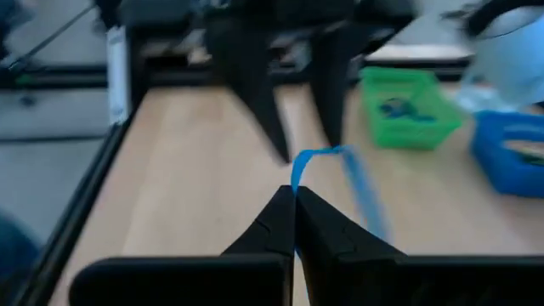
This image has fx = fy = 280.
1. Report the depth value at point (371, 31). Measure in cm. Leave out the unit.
16.9
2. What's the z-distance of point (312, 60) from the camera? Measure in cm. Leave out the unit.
18.9
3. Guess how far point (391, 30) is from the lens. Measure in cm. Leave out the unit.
19.2
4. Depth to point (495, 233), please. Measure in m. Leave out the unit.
0.303
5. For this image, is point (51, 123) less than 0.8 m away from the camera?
Nope.
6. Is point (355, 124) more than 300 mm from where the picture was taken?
Yep.
